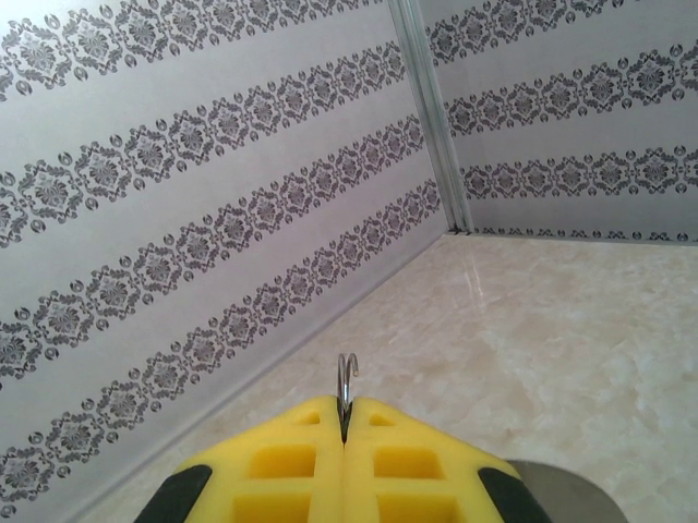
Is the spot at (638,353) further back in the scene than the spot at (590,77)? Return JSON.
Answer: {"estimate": false}
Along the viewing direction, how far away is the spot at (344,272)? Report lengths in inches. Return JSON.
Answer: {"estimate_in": 29.7}
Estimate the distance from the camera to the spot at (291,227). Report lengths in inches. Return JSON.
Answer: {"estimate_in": 26.8}
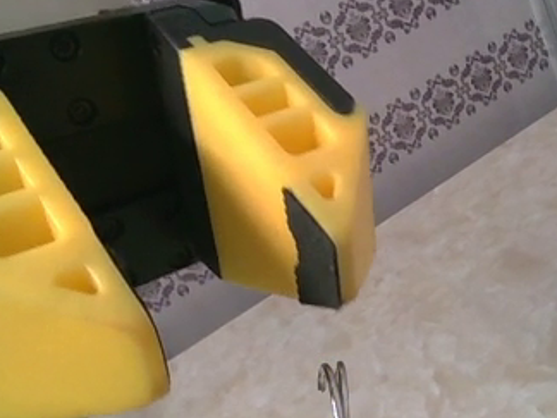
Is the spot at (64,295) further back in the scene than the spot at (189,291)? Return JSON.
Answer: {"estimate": false}
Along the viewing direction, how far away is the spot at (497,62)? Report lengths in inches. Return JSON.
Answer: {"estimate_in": 32.9}
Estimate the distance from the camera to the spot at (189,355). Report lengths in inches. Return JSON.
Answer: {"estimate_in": 29.6}
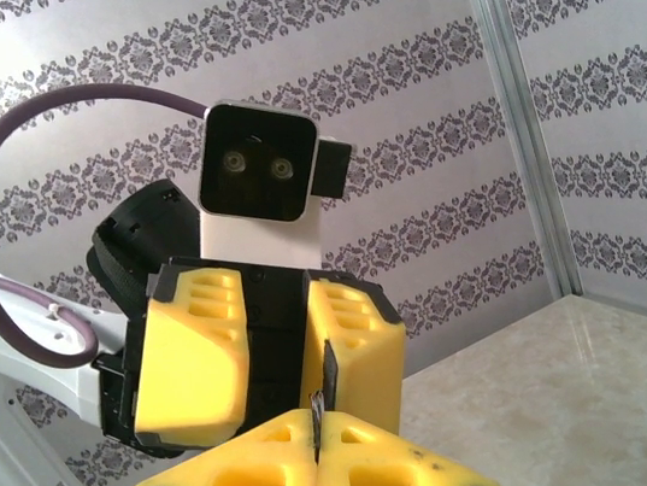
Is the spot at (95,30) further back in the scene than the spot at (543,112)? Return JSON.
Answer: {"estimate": false}
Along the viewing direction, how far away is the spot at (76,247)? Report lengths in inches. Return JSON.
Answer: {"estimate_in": 27.1}
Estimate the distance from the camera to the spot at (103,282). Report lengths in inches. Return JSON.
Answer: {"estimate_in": 10.8}
